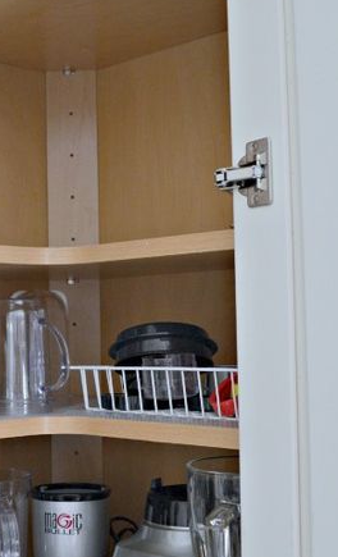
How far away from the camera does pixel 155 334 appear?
51.7 inches

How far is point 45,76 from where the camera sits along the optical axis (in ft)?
5.73

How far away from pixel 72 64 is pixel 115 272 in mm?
408

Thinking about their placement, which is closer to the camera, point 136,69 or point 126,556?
point 126,556

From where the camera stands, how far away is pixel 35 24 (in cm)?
147

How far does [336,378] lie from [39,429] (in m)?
0.55

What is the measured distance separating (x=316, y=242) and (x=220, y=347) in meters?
0.61

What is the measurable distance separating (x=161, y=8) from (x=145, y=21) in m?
0.06

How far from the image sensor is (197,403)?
1.33 metres

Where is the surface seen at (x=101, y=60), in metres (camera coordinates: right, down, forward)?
(-0.12, -0.39, 1.67)

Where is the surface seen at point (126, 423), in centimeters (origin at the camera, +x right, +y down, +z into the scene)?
(-6, 19, 125)

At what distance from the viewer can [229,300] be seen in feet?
4.93

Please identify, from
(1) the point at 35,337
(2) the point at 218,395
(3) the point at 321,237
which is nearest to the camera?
(3) the point at 321,237

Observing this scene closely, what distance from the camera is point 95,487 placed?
4.83 ft

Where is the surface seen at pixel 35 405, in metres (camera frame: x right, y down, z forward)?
(-0.21, 0.20, 1.46)

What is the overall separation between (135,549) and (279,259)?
22.1 inches

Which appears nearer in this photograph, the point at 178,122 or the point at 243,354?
the point at 243,354

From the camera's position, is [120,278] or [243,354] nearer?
[243,354]

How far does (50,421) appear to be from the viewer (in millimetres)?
1318

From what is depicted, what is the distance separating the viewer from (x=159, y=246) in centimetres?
123

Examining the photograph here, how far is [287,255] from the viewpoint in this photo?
0.95 m

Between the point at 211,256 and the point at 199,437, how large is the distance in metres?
0.27

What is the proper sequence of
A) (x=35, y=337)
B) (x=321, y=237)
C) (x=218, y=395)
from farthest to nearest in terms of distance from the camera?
(x=35, y=337), (x=218, y=395), (x=321, y=237)
